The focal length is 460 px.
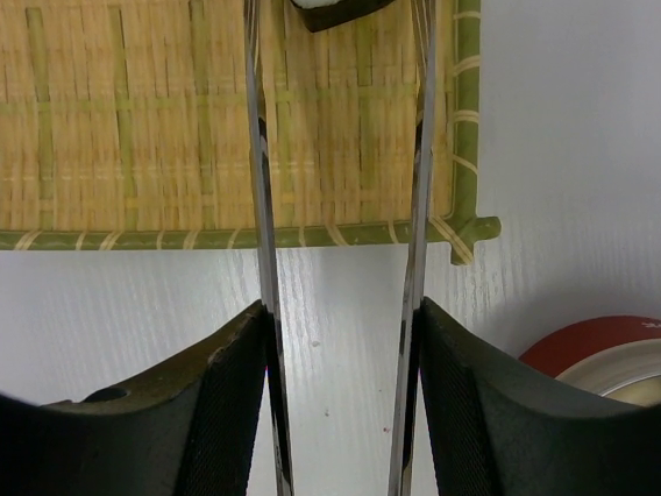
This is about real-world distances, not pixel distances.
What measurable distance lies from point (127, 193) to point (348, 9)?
0.390ft

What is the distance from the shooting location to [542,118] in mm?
186

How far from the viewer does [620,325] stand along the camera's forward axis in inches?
7.05

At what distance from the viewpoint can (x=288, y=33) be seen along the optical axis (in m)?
0.19

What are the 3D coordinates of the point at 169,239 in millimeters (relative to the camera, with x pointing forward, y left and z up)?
(199, 70, 4)

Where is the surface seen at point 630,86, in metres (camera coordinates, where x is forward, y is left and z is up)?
(0.181, -0.122, 0.066)

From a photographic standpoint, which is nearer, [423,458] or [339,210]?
[339,210]

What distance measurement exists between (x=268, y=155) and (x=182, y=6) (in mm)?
70

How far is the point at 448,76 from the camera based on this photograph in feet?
0.58

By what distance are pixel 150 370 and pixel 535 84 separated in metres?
0.18

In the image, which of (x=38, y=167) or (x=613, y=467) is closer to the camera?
(x=613, y=467)

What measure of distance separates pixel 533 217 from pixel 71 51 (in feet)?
0.68

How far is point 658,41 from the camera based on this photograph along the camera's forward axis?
0.581ft

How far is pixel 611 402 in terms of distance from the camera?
6.8 cm

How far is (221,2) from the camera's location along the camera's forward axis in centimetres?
18.7

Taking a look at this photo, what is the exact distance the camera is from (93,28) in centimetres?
19.2

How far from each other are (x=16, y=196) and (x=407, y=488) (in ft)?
0.72

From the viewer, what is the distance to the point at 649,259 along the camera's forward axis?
191 mm

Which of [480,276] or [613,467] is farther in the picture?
[480,276]

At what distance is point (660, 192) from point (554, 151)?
0.158 feet

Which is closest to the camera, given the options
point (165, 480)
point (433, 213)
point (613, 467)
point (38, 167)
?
point (613, 467)

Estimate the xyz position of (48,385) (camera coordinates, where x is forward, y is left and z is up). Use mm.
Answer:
(228, 140, -68)

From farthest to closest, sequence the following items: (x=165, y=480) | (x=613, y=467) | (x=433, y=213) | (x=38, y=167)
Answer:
1. (x=38, y=167)
2. (x=433, y=213)
3. (x=165, y=480)
4. (x=613, y=467)
